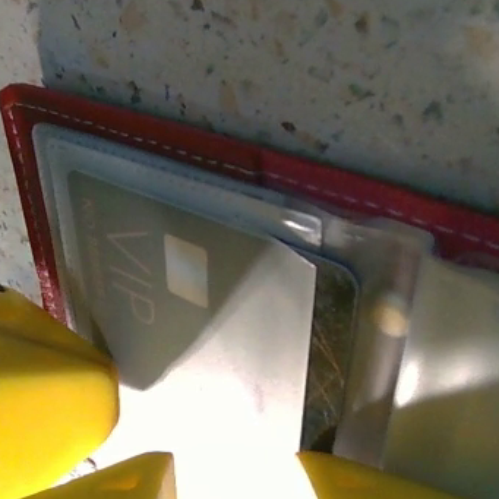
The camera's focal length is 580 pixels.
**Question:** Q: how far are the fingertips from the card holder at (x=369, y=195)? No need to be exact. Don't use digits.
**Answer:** two inches

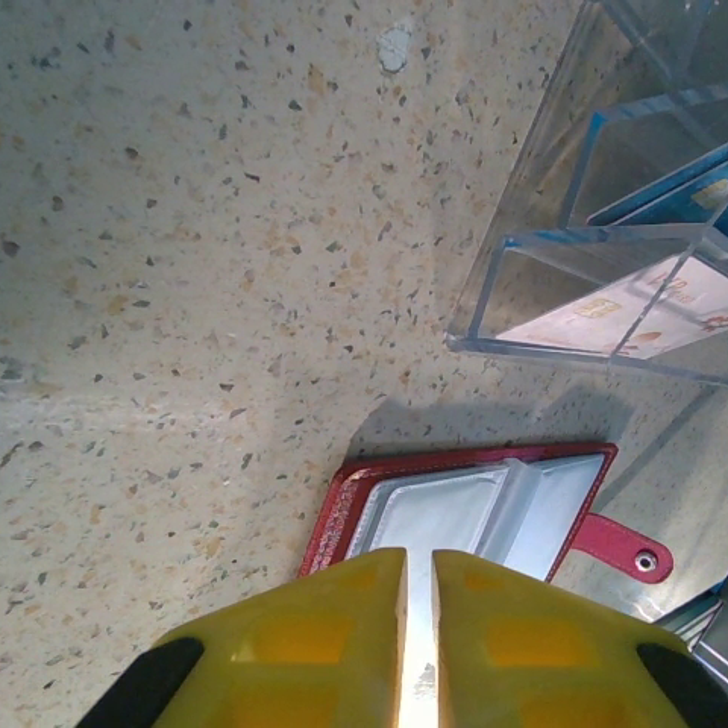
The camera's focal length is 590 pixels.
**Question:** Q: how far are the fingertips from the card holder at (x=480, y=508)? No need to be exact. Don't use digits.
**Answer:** four inches

